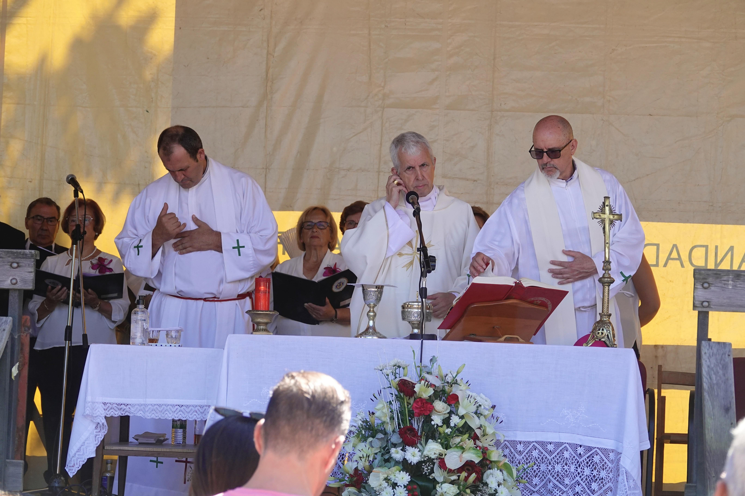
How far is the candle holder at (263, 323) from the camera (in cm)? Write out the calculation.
Edge pixels: (245, 312), (278, 312)
Real size ≈ 12.7 cm
Size in the image = 278 − 245 = 33 px
Focal length ≈ 2870 px
Distance = focal length × real size ÷ size in the image = 2870 × 12.7 ÷ 33 = 1104.5 cm
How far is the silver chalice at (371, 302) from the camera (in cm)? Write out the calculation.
Edge pixels: (372, 284), (370, 338)
Real size ≈ 20.9 cm
Size in the image = √((372 − 370)² + (338 − 284)²) = 54 px
Distance = focal length × real size ÷ size in the image = 2870 × 20.9 ÷ 54 = 1110.8 cm
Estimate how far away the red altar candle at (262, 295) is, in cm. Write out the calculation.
Edge pixels: (262, 277), (261, 310)
Real size ≈ 13.0 cm
Size in the image = √((262 − 261)² + (310 − 277)²) = 33 px
Distance = focal length × real size ÷ size in the image = 2870 × 13.0 ÷ 33 = 1130.6 cm
